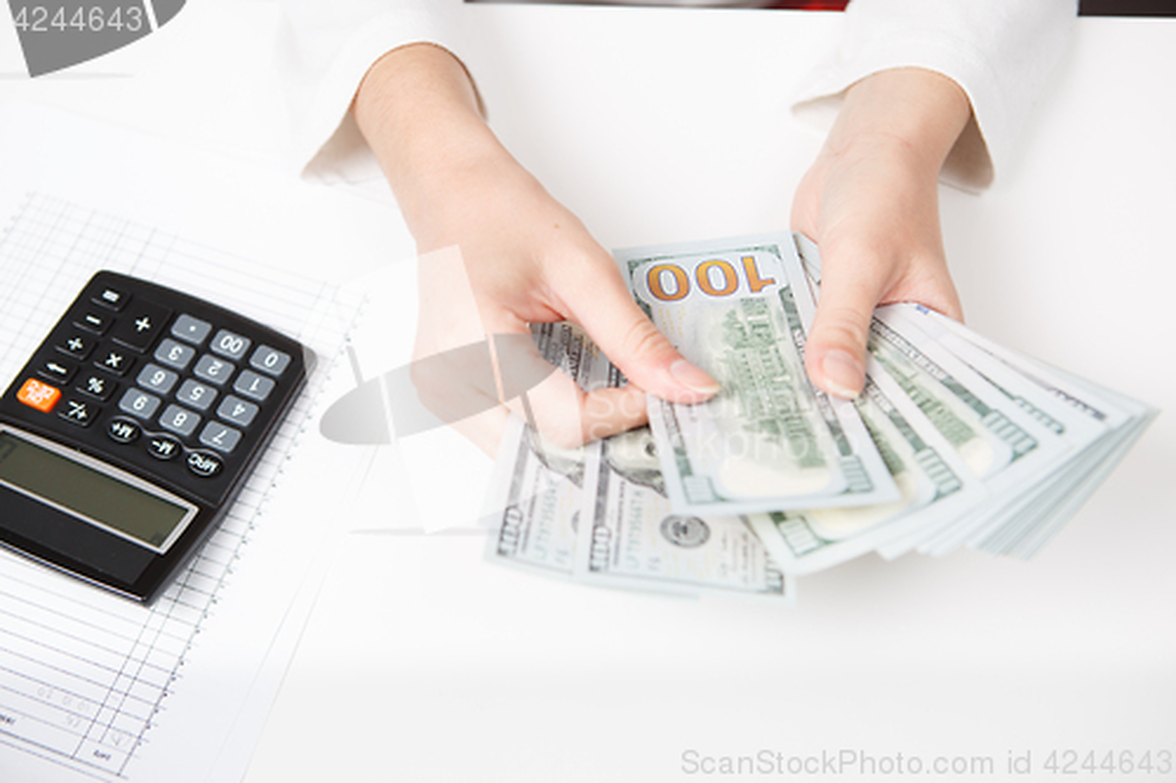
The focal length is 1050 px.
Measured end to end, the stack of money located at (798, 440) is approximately 204mm.
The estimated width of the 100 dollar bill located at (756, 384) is 54mm.
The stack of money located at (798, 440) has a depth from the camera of 332mm.
